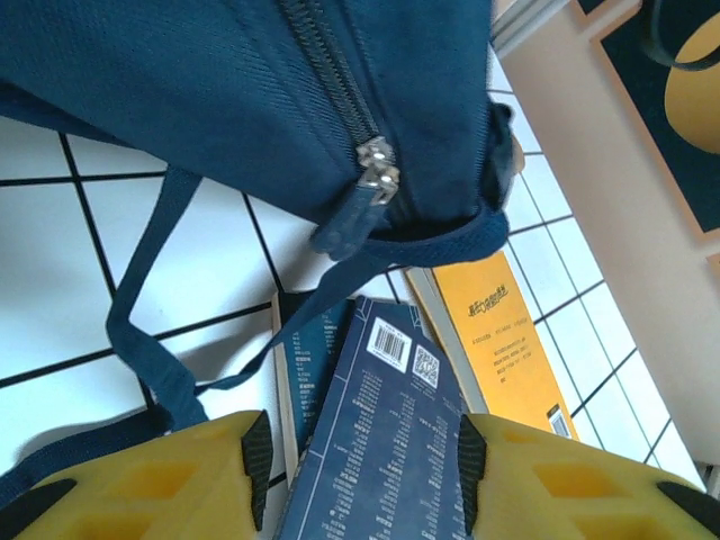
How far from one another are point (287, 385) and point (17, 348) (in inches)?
5.36

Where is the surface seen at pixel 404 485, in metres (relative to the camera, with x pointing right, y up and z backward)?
(0.028, -0.128, -0.266)

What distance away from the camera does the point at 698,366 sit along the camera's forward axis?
2.050ft

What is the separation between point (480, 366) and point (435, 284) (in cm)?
7.7

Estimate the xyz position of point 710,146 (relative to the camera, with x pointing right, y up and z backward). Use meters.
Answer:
(0.460, 0.164, -0.575)

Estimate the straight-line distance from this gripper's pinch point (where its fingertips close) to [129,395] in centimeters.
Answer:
18.2

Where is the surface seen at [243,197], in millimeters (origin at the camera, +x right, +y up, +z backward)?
(-81, 53, -316)

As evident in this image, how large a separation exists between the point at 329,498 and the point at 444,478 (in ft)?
0.282

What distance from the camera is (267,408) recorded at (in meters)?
0.266

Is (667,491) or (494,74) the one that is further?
(494,74)

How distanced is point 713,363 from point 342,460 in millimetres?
619

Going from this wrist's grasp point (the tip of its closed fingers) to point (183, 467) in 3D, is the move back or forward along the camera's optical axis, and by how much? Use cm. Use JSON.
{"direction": "back", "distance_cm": 2.4}

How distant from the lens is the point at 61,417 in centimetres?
20.8

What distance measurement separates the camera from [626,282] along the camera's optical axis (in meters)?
0.668

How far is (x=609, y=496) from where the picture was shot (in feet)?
0.204

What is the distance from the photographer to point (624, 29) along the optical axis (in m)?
0.615

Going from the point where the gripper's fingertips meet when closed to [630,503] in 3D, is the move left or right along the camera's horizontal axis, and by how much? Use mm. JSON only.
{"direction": "right", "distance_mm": 35}

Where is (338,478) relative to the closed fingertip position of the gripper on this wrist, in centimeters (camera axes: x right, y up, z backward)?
(-1.2, -8.0, -15.2)

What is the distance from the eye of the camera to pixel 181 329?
0.837 ft

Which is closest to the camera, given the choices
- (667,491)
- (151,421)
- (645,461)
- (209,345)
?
(667,491)

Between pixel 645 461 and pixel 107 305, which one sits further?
pixel 645 461

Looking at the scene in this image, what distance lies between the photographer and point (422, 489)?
27.1 cm

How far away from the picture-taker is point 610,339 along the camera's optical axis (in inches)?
22.28

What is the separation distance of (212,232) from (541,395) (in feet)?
1.048

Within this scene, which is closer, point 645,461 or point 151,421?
point 151,421

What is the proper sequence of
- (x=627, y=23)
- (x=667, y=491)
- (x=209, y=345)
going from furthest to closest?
1. (x=627, y=23)
2. (x=209, y=345)
3. (x=667, y=491)
